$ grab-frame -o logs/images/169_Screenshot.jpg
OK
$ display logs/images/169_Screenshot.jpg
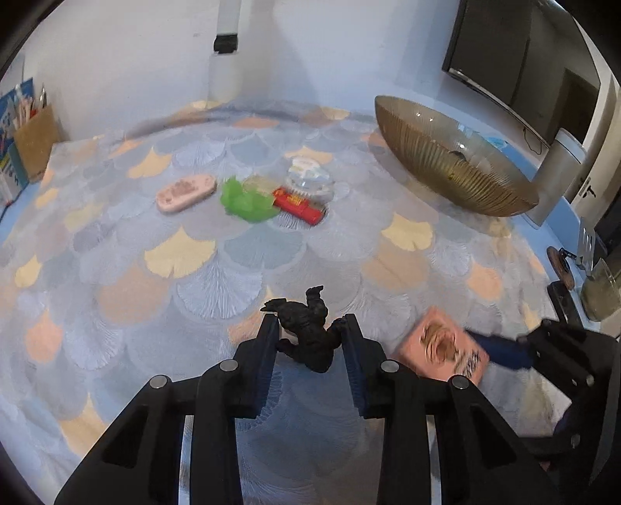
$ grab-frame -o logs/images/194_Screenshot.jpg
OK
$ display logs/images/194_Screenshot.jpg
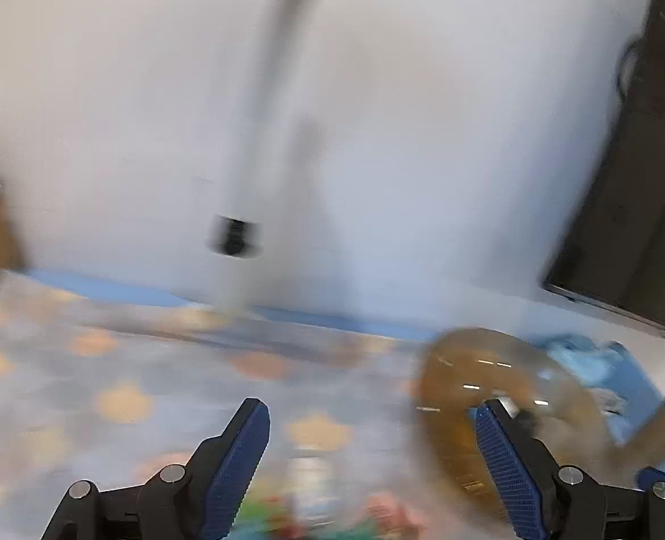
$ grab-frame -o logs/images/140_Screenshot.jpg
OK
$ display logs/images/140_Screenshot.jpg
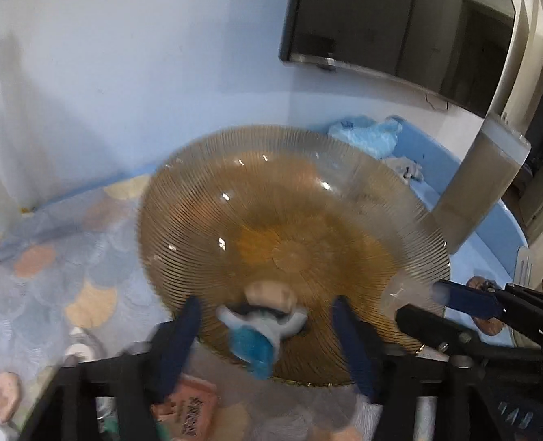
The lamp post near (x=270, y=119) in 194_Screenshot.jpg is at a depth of 0.34 m.
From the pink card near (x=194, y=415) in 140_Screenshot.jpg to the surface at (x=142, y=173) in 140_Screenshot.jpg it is 0.31 m.
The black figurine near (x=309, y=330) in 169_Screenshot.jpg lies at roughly 0.11 m from the camera.
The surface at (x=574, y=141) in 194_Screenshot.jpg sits 0.36 m from the camera.
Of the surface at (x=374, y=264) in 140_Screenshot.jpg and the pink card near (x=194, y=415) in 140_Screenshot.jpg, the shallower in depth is the pink card near (x=194, y=415) in 140_Screenshot.jpg.
